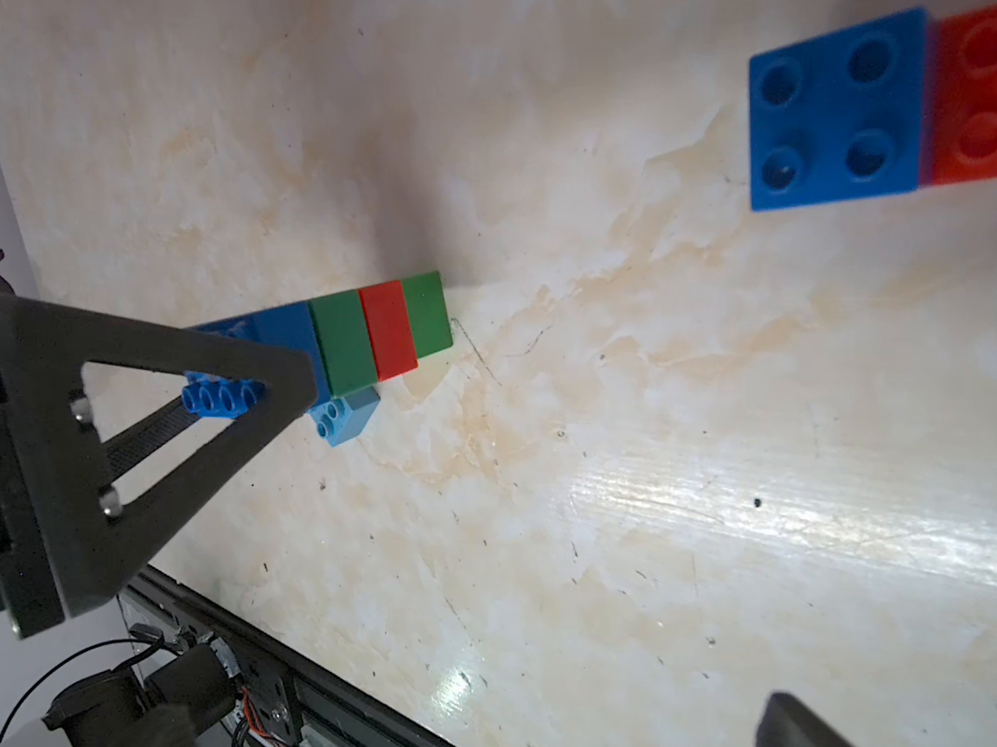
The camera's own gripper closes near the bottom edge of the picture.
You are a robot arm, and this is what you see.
**Question:** What is the current distance between the fingertips and the blue brick at (837, 91)? Roughly is fine. Write numbers in words.
**Answer:** fourteen centimetres

